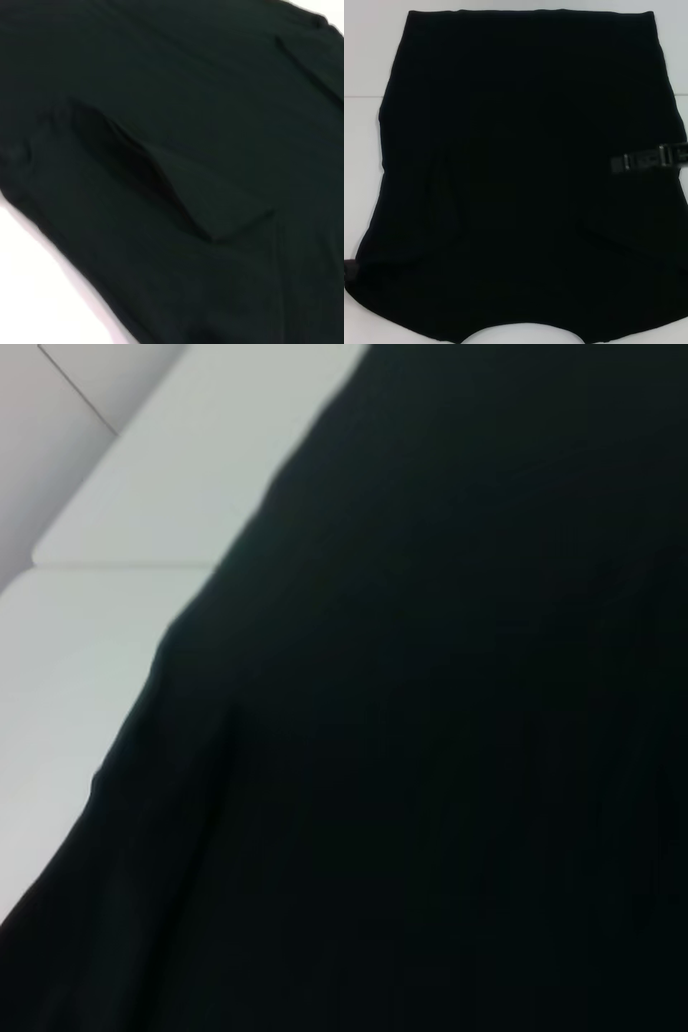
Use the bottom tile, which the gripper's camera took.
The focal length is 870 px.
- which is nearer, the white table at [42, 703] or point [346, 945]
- point [346, 945]
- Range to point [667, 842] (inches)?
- 12.0 in
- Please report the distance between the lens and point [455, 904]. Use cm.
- 33.3 cm
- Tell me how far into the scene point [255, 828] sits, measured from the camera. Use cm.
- 41.3 cm
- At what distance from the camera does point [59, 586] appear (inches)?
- 28.0 in
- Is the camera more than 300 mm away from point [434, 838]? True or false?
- true
